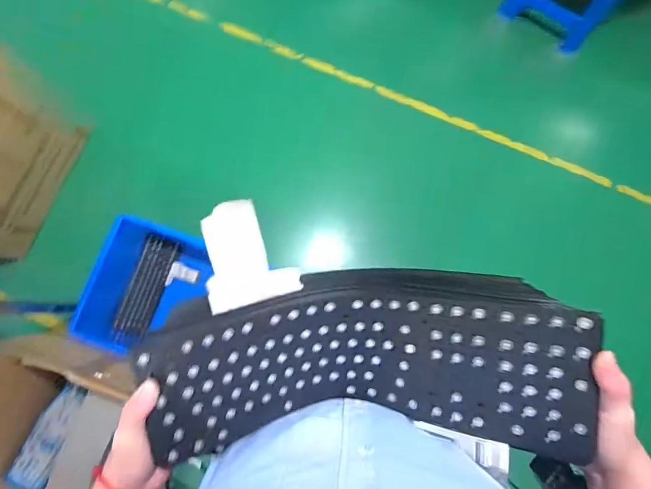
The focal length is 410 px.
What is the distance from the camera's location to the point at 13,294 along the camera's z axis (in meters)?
1.60

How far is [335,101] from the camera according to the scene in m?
2.02

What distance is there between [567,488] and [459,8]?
2705 millimetres

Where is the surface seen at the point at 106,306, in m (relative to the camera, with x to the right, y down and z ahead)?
(-0.742, 0.210, 1.383)

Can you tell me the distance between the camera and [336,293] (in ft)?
1.45

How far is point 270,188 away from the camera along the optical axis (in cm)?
251.3

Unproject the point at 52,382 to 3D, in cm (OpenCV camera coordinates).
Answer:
(-87.1, 44.2, 130.4)

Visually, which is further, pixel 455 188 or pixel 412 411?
pixel 455 188

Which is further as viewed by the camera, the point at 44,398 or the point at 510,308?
the point at 44,398

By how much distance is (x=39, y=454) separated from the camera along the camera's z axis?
133.3 cm

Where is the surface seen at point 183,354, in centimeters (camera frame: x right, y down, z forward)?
(-13.2, 10.2, 37.9)

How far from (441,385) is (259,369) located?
0.18 m

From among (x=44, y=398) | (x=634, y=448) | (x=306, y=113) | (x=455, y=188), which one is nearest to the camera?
(x=634, y=448)

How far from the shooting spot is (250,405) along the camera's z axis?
415 mm

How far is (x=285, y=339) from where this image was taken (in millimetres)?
419

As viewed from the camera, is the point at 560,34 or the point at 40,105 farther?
the point at 560,34

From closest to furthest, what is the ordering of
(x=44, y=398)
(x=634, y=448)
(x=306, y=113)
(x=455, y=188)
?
1. (x=634, y=448)
2. (x=44, y=398)
3. (x=455, y=188)
4. (x=306, y=113)

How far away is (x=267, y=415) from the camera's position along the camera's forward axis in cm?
42.6

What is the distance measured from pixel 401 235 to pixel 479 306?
75.18 inches

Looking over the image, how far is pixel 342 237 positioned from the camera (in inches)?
89.35

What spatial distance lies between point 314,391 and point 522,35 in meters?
2.44

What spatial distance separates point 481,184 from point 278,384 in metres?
1.68

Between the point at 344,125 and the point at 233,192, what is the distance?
113.0 centimetres
